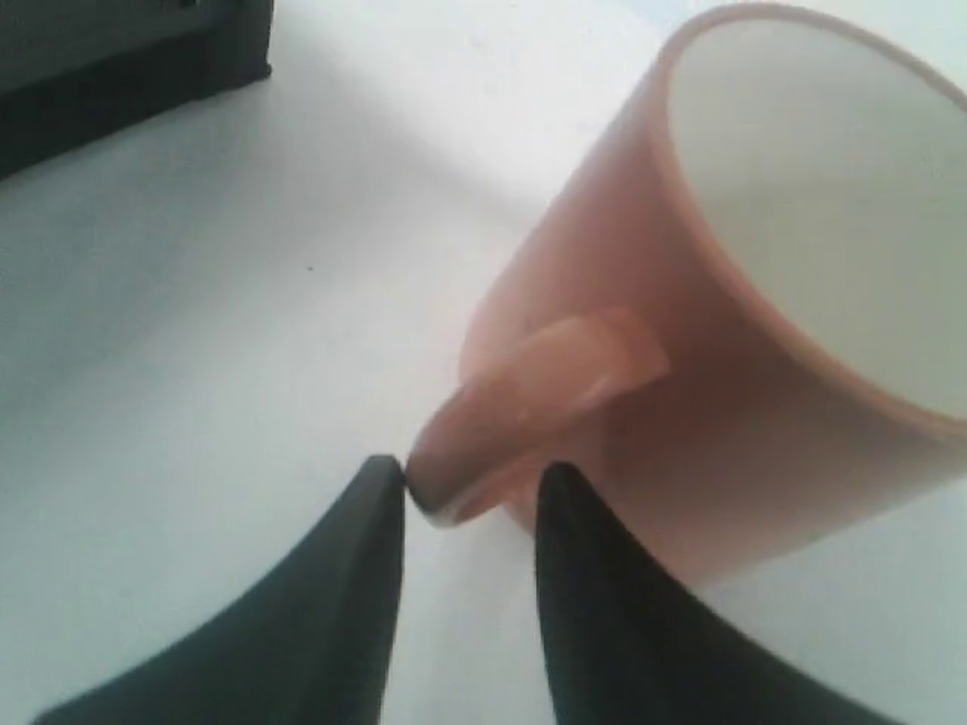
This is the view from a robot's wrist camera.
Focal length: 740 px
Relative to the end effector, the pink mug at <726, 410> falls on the right.
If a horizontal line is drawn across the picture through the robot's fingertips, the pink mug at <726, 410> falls above it.
